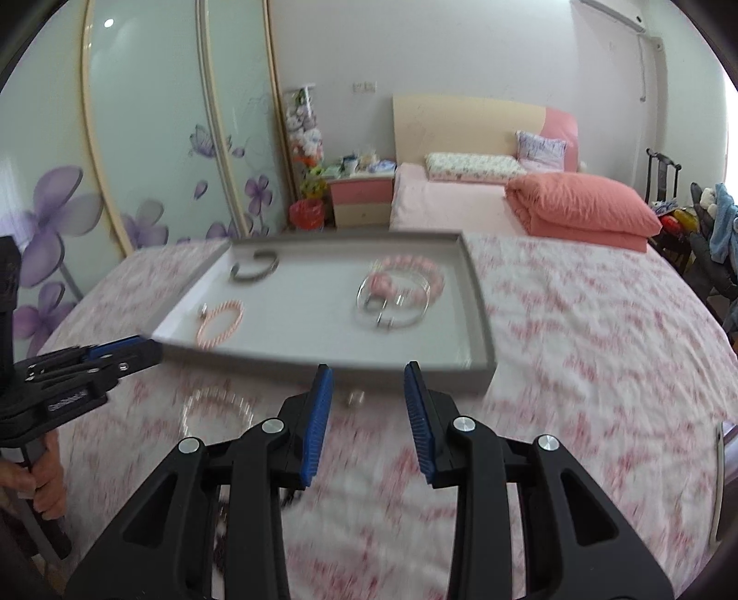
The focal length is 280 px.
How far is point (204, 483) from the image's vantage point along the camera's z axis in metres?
0.056

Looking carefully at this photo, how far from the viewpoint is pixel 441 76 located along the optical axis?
156.0 centimetres

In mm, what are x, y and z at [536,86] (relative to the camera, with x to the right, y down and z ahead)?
(1291, -1634, 1426)

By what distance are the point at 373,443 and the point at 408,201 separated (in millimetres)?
1367

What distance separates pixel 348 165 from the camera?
1881mm

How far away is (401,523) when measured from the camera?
12.6cm

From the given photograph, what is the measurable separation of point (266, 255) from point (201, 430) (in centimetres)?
25.8

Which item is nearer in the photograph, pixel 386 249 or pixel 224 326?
pixel 224 326

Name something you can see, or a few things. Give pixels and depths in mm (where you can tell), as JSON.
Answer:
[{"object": "pink floral bedspread", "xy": [577, 333], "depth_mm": 222}, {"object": "folded coral quilt", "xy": [581, 208], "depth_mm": 835}, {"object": "pink bed", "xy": [443, 203], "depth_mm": 1328}, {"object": "flower-painted wardrobe", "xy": [139, 153]}, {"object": "cluttered nightstand", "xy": [362, 201], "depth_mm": 1914}]

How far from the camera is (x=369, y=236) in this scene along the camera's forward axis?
0.351 m

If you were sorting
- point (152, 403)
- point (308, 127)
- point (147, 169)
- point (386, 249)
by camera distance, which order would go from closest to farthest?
point (152, 403)
point (386, 249)
point (147, 169)
point (308, 127)

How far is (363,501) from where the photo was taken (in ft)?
0.456

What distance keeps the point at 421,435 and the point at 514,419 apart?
0.133 metres

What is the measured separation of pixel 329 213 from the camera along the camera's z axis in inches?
83.18

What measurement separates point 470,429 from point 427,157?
2.037 m

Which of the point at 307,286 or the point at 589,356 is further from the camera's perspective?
the point at 307,286

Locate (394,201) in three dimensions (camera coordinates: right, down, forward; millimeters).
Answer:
(138, -529, 1463)

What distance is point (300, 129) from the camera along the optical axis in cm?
176.0
